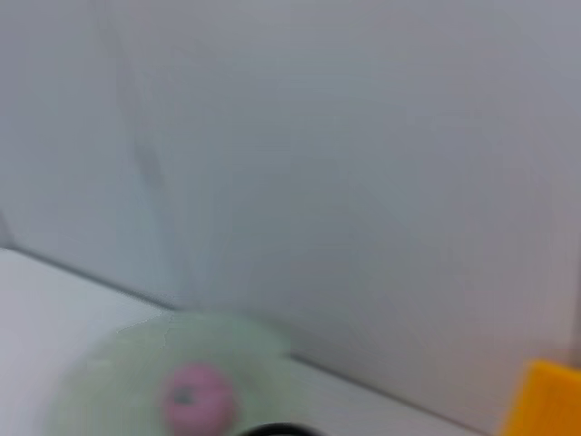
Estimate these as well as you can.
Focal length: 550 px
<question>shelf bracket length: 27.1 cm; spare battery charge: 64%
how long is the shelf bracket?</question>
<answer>27.1 cm</answer>
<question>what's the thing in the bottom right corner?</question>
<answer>a blurry orange-yellow object</answer>
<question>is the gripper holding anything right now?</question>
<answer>no, it doesn't look like anything is being held.</answer>
<question>What distance is the plate at (108, 372) from the camera at?</question>
<answer>around 52.2 cm</answer>
<question>For this image, determine the depth of the spot at (526, 144).</question>
<answer>around 31.6 cm</answer>
<question>Please compare the peach at (195, 400) and the spot at (268, 119) and say which is nearer to the camera.</question>
<answer>the spot at (268, 119)</answer>
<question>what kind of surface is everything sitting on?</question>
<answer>a plain white surface</answer>
